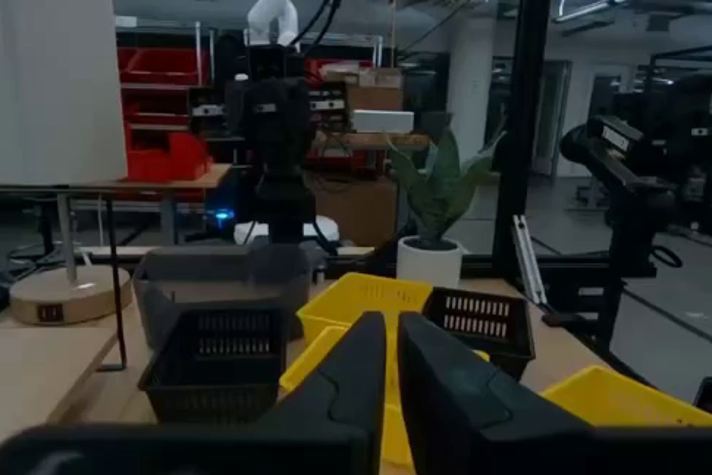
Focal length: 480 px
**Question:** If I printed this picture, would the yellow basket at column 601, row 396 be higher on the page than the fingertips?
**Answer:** no

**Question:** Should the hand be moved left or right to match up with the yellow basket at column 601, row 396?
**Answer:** right

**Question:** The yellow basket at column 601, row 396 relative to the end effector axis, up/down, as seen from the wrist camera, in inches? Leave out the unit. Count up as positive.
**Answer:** -7.3

